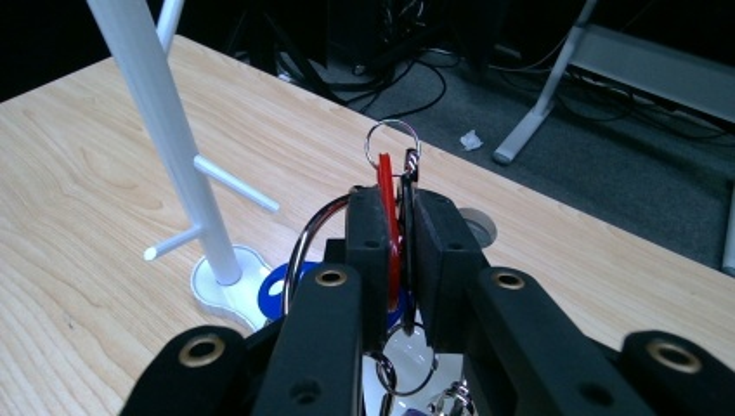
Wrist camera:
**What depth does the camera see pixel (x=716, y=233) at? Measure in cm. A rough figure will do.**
117

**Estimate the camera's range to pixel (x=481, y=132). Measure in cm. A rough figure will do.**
145

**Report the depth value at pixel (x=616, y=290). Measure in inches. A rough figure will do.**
12

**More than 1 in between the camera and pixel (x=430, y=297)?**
Yep.

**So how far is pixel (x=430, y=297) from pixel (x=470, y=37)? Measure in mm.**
1663

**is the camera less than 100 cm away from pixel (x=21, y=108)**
Yep.

